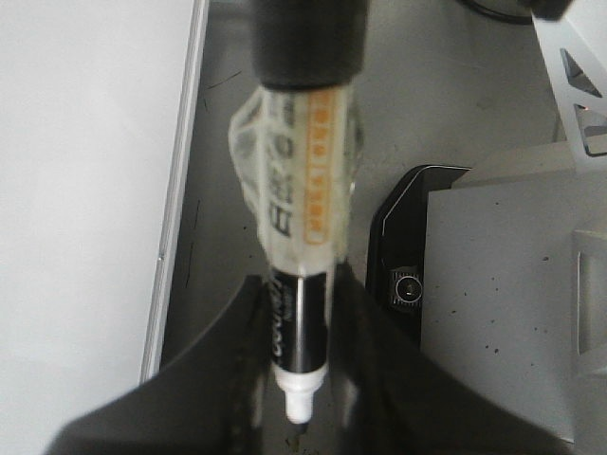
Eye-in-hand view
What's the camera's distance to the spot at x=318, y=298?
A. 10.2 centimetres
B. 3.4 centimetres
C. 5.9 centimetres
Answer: A. 10.2 centimetres
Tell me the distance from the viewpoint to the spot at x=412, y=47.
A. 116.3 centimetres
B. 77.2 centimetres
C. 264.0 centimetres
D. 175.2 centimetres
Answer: A. 116.3 centimetres
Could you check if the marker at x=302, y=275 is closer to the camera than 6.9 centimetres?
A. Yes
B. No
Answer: B. No
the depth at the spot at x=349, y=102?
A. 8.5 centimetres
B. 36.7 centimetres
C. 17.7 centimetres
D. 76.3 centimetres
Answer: A. 8.5 centimetres
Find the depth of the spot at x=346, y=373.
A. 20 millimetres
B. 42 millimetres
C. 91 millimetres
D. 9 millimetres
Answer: C. 91 millimetres
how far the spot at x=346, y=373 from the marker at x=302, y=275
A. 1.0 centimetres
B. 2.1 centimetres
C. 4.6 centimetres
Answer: B. 2.1 centimetres
